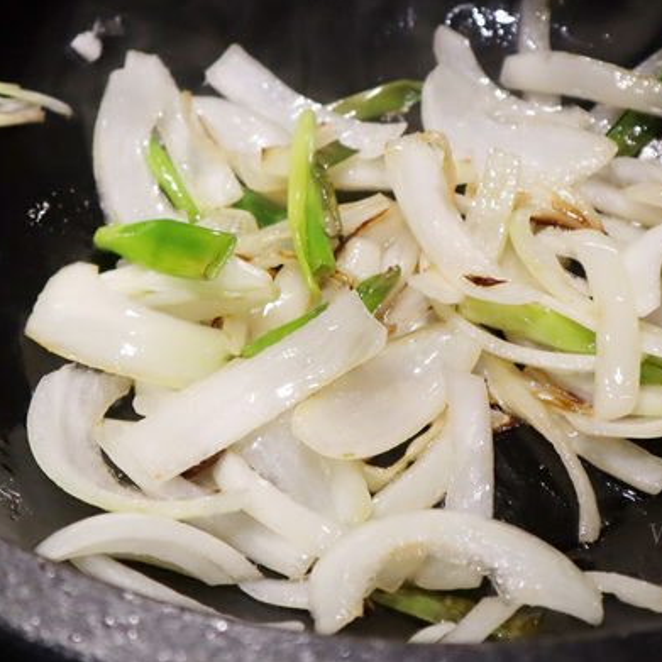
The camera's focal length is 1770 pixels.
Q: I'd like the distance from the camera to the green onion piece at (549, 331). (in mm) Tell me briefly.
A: 408 millimetres or so.
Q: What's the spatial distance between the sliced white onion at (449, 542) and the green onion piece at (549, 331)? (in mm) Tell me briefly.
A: Looks like 65 millimetres.
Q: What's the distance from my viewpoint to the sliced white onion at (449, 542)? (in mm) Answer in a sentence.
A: It's about 365 millimetres away.
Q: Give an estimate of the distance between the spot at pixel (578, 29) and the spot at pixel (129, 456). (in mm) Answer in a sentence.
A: The distance is about 186 millimetres.
